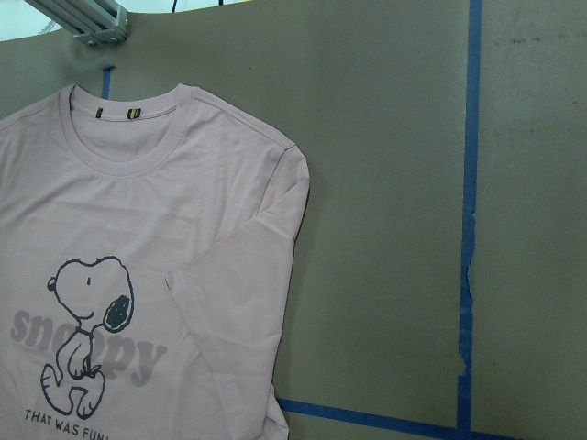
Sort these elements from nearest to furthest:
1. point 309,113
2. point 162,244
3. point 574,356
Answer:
1. point 574,356
2. point 309,113
3. point 162,244

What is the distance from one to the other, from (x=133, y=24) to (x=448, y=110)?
0.37 m

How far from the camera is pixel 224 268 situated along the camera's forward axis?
1.345ft

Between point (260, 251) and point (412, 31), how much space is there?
9.68 inches

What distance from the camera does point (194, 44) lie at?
46.6 cm

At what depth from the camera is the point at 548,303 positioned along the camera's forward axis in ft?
1.05

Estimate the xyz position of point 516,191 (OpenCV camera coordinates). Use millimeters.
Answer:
(178, -22, 340)

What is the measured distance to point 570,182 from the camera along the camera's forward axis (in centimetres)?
32.9

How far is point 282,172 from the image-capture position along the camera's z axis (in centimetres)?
40.8

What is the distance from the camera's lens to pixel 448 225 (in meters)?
0.35

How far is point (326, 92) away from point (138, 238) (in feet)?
0.81

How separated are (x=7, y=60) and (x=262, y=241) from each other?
0.45 metres

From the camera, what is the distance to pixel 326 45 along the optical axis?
414mm

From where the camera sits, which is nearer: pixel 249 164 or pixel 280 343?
pixel 280 343

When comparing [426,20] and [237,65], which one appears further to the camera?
[237,65]

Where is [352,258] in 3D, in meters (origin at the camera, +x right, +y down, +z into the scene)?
(0.051, 0.035, 0.375)

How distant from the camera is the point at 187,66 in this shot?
465 mm

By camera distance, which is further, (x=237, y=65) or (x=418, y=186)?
(x=237, y=65)

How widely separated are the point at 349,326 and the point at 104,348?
0.863ft

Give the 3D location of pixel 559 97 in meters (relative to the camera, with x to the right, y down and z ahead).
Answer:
(0.213, -0.097, 0.340)

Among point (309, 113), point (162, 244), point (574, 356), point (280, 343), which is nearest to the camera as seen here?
point (574, 356)

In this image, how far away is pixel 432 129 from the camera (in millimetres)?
369

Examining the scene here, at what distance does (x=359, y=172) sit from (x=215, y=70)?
0.20 metres
